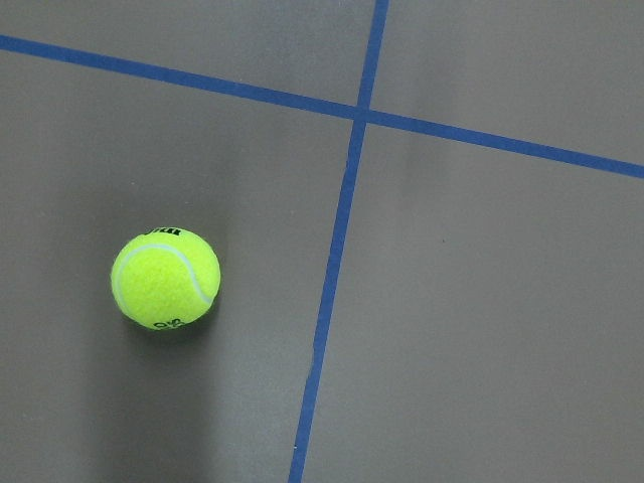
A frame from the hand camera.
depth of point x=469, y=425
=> It's about 37.5 cm away.
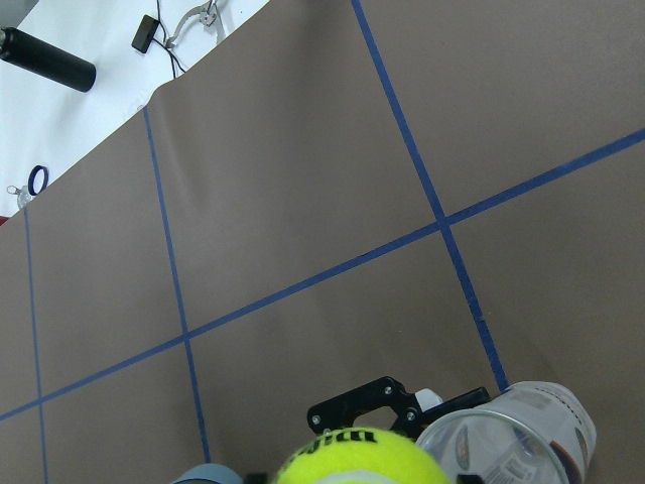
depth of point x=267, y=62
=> It's about 62.5 cm away.
